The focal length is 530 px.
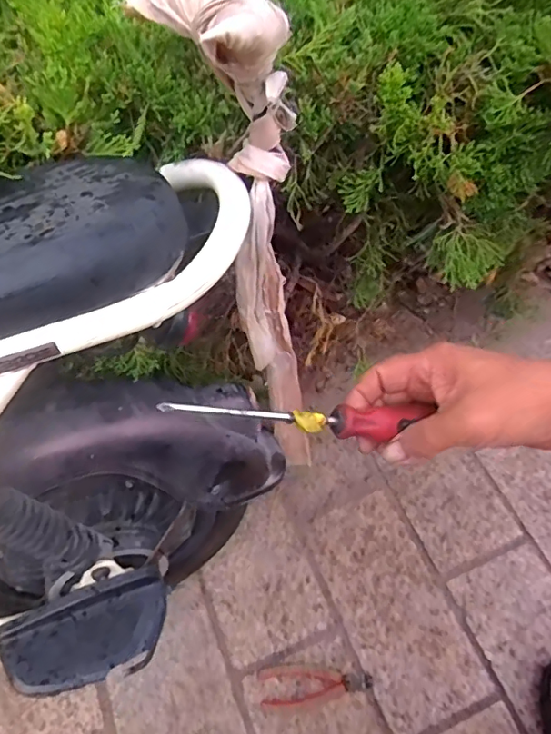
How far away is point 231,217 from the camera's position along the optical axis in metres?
0.37

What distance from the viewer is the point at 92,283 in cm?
31.8

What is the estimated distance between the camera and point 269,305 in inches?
19.59

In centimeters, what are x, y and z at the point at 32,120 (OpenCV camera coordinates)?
(-16.9, -17.2, 36.9)

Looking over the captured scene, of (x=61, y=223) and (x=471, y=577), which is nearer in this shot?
(x=61, y=223)

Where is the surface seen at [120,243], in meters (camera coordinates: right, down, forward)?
(-0.093, -0.074, 0.318)

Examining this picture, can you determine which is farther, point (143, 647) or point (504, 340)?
point (504, 340)

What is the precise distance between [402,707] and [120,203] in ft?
2.31

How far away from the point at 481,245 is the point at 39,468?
1.446 feet

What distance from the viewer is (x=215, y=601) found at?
748mm

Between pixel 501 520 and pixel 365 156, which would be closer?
pixel 365 156

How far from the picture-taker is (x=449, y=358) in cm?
36.4

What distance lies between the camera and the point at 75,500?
21.13 inches

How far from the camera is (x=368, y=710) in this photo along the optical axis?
27.01 inches

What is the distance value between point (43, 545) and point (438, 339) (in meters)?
0.84

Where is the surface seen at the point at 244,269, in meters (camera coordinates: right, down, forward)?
(-0.024, -0.076, 0.410)

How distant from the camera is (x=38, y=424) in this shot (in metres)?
0.46

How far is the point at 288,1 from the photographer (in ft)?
1.38

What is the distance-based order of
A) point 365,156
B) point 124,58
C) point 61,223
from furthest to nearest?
point 365,156 → point 124,58 → point 61,223

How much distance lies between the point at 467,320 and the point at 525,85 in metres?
0.61

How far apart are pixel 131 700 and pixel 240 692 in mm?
139

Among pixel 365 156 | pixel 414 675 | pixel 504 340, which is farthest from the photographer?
pixel 504 340

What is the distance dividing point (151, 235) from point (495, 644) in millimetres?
731
